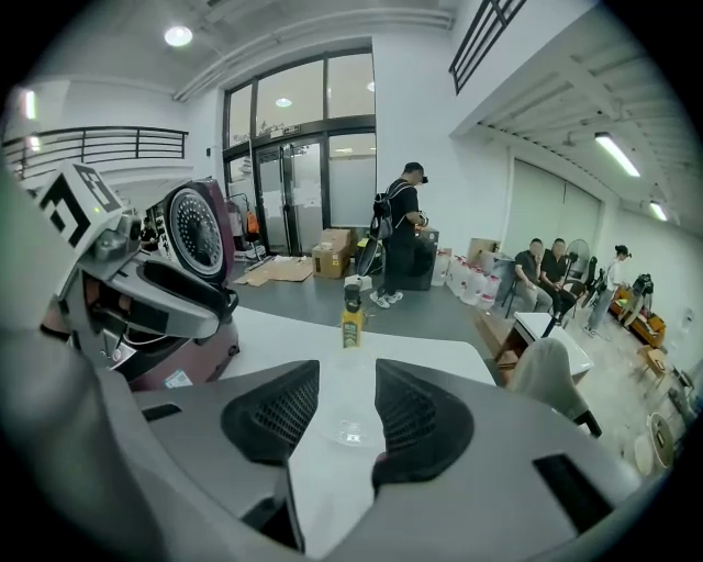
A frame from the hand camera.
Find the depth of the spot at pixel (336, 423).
0.27m
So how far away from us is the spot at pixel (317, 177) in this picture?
2.83m
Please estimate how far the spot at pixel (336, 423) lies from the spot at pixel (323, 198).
3.28m
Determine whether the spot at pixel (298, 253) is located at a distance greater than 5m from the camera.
Nope
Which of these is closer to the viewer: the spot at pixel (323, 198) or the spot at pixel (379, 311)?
The spot at pixel (379, 311)
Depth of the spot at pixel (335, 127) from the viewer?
2.34m
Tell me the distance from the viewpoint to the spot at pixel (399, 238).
1.59m
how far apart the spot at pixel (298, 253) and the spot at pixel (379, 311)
2.43m
